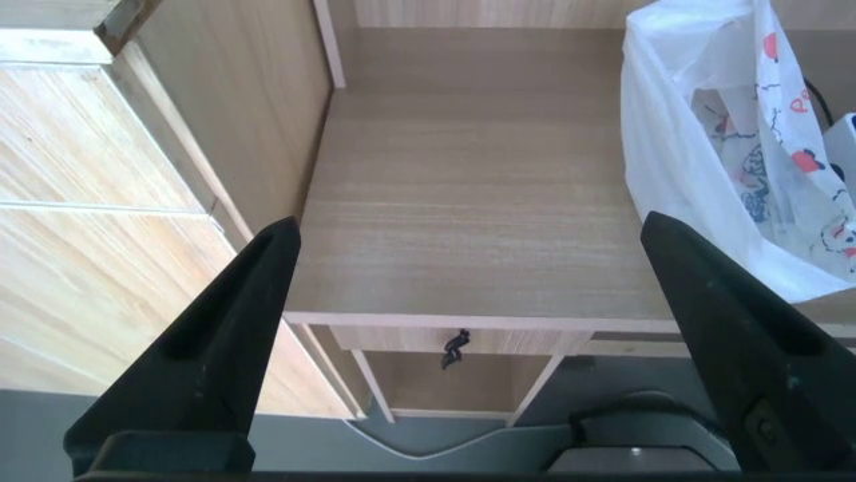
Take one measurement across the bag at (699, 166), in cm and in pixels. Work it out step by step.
True span ≈ 19.7 cm
Edges: (632, 193), (816, 120)
Span in pixels = √((816 - 632)² + (193 - 120)²) = 198 px
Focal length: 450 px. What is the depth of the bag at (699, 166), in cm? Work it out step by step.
Depth = focal length × true span / span in pixels = 450 × 19.7 / 198 = 44.8 cm
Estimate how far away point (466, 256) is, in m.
0.441
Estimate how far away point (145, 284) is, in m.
0.448
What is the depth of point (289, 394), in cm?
79.6
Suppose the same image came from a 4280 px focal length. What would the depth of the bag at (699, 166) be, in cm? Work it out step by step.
Depth = focal length × true span / span in pixels = 4280 × 19.7 / 198 = 425.8 cm
